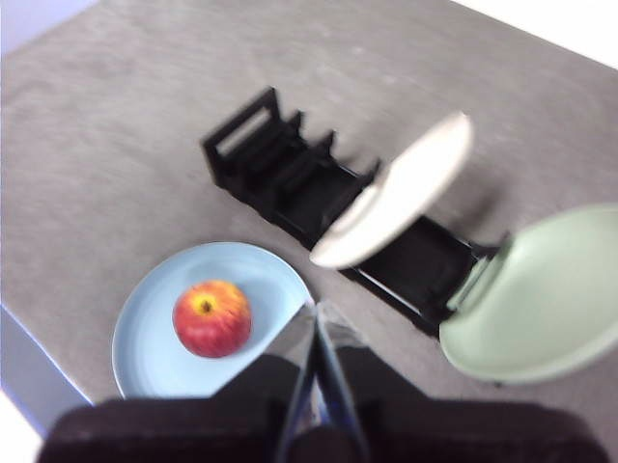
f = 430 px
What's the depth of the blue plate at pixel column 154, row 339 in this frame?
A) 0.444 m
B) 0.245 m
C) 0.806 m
A
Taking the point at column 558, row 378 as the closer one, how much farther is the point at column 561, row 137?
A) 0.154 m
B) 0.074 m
A
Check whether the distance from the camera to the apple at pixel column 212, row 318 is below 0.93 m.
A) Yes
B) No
A
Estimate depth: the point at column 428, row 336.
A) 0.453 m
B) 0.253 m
A
